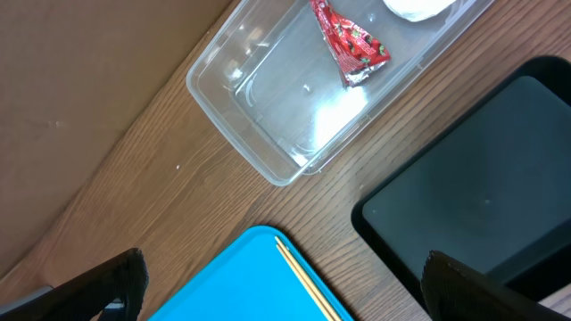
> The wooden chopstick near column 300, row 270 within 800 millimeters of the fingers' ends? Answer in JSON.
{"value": true}
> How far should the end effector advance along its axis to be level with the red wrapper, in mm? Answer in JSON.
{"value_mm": 319}
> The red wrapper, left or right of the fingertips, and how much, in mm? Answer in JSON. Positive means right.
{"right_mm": 96}
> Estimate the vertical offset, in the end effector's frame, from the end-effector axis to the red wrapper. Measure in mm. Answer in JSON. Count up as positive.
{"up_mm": 42}
